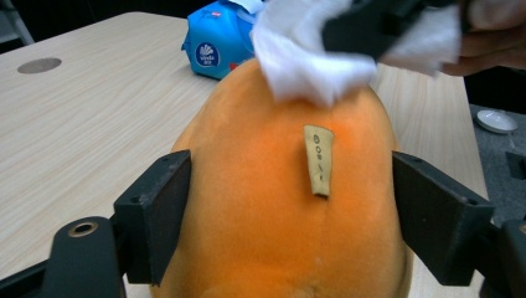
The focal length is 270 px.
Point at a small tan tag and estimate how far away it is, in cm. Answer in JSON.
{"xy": [319, 160], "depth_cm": 7.3}
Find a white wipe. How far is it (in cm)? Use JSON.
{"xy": [310, 56], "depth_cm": 8.1}
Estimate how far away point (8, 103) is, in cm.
28.6
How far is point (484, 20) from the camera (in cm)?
10.1
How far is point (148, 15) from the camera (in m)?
0.521
